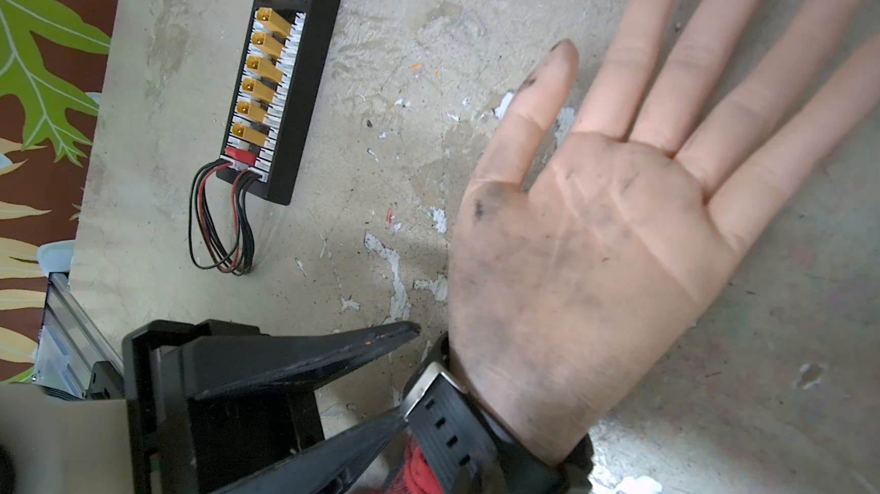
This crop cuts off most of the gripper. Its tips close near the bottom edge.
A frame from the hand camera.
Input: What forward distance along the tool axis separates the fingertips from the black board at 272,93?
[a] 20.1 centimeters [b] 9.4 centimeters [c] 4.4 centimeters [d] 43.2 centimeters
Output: [a] 20.1 centimeters
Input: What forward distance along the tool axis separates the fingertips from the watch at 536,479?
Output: 0.7 centimeters
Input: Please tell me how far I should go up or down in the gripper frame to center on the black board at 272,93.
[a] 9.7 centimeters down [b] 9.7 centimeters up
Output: [b] 9.7 centimeters up
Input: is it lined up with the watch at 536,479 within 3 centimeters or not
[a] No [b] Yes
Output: [b] Yes
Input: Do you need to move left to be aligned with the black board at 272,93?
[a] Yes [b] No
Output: [a] Yes
